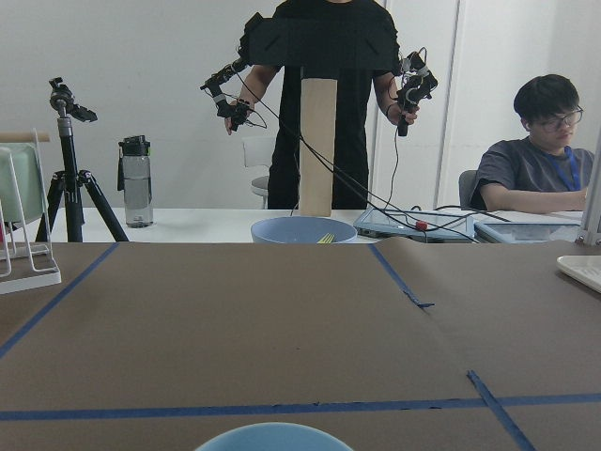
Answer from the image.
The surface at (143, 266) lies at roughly 586 millimeters from the camera.
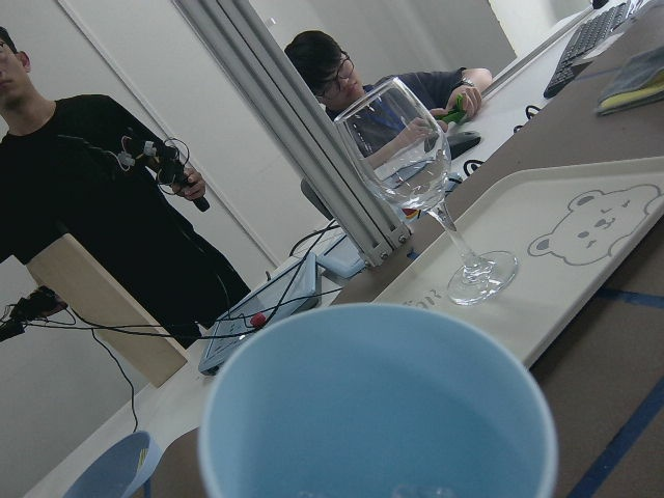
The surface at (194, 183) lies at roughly 1309 millimeters from the camera.
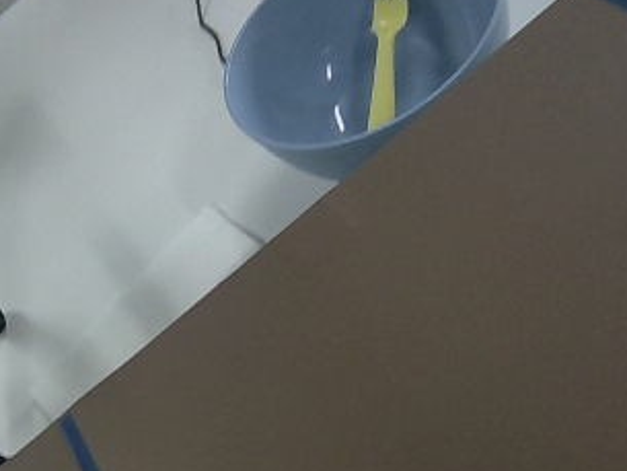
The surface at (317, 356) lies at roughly 506 millimeters from the camera.
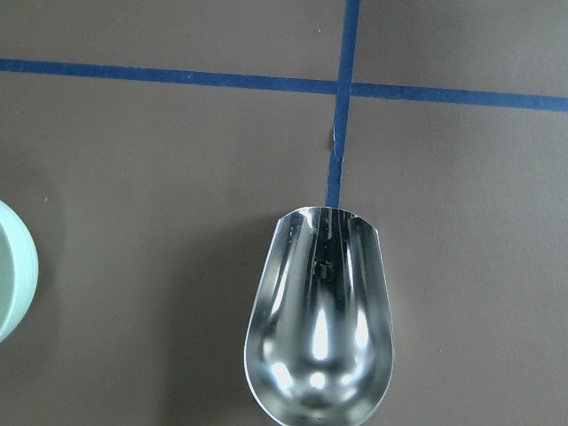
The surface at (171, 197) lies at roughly 314 millimeters from the camera.
